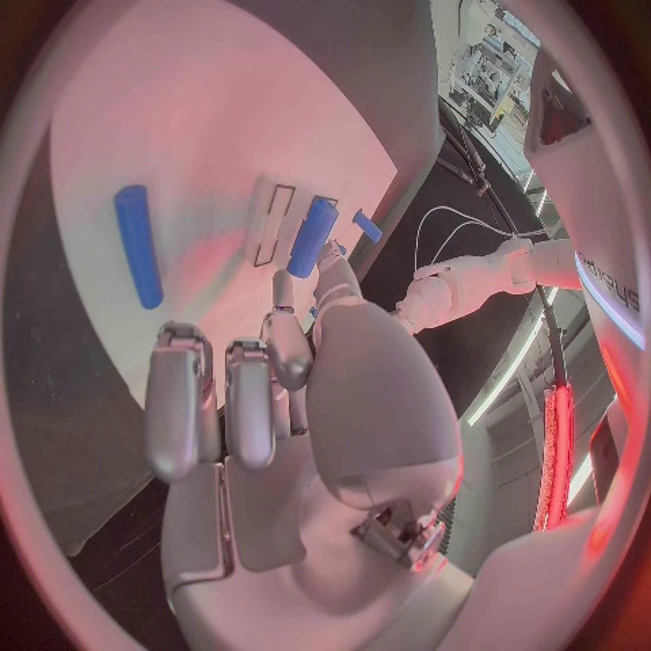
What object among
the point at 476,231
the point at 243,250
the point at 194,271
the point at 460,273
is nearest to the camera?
the point at 194,271

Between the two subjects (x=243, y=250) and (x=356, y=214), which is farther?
(x=356, y=214)

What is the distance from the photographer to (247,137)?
0.074 m

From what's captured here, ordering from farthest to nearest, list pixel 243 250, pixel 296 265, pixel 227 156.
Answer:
pixel 296 265 → pixel 243 250 → pixel 227 156

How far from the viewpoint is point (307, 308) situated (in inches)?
13.85

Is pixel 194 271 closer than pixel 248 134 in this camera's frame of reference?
No

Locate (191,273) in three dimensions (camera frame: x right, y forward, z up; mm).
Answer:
(-83, 101, 27)

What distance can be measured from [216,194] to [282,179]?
50 mm

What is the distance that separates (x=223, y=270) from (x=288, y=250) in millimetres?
58

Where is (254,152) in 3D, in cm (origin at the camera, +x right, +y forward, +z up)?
(-3.7, 8.3, 7.9)

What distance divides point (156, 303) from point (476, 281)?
1.760ft

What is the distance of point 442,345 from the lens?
0.829 meters

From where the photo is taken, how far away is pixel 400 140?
0.204 metres

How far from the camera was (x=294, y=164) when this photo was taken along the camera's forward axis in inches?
4.41

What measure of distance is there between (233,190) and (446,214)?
73.6cm

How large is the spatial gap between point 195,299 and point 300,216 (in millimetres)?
96

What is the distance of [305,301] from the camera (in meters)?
0.322

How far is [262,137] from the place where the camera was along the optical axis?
3.16 inches

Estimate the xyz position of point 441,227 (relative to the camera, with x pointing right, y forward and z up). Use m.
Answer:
(0.456, 0.557, 0.292)

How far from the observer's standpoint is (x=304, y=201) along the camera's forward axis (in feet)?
0.426

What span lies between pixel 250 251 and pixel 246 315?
7.9cm

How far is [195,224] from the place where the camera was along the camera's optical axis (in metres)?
0.083

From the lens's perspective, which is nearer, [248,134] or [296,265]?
[248,134]
